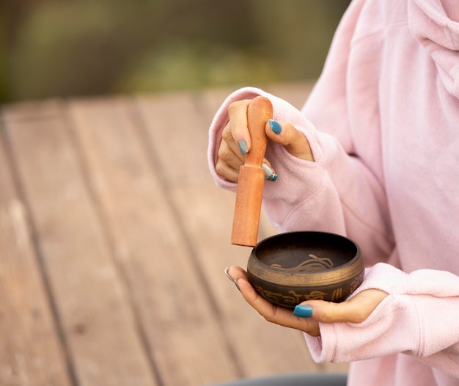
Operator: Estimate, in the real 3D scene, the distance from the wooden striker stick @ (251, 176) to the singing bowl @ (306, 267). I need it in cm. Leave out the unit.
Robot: 13.4
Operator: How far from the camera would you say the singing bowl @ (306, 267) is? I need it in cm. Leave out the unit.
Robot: 116.2
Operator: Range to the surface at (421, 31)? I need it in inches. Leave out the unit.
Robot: 45.8
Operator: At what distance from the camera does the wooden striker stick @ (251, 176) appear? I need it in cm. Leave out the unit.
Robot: 109.0
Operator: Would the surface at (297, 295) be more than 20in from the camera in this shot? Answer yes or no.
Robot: yes
